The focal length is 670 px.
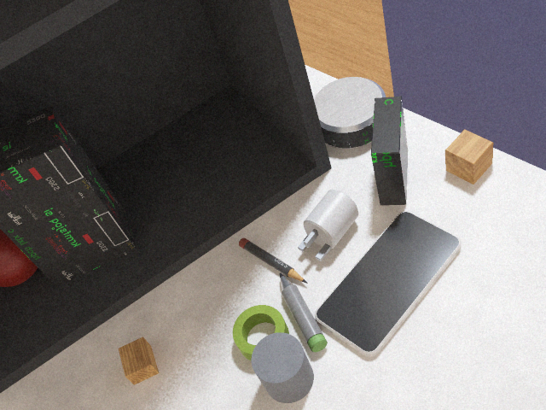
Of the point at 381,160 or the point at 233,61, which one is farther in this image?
the point at 233,61

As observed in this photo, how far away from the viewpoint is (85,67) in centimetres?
71.2

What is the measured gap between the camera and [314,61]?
224.3 centimetres

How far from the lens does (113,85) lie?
2.445ft

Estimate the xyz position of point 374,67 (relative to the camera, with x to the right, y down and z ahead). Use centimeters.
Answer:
(32.5, -44.0, 215.9)

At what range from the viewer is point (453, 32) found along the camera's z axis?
44.69 inches

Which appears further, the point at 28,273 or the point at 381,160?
the point at 28,273

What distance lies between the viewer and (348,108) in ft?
2.424

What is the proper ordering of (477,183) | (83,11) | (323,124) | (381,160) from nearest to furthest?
(83,11)
(381,160)
(477,183)
(323,124)

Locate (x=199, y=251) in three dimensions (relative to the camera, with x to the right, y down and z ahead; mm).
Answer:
(-77, 49, 702)

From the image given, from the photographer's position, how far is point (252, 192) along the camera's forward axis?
0.723 m

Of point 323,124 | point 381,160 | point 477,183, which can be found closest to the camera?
point 381,160

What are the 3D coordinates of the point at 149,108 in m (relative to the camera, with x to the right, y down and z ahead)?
(-0.145, -0.113, 0.791)

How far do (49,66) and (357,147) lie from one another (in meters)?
0.336

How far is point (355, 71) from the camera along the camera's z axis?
217.0 centimetres

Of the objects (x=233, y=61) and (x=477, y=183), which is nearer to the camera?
(x=477, y=183)

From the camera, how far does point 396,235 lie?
65.9cm

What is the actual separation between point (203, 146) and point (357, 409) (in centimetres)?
35.4

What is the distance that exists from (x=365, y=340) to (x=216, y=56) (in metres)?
0.386

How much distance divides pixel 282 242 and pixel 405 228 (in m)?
0.126

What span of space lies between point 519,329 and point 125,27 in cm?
48.9

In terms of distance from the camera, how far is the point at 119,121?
2.553 ft

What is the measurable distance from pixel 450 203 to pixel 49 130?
0.390 meters
